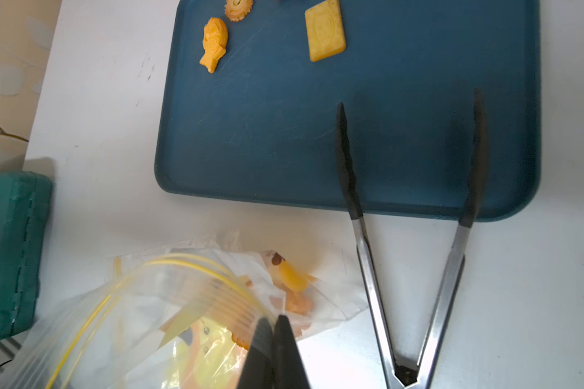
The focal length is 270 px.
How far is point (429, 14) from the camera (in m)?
0.240
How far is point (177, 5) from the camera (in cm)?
39.8
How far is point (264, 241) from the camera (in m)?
0.285
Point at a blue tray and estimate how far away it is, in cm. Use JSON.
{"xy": [440, 7], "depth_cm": 23.7}
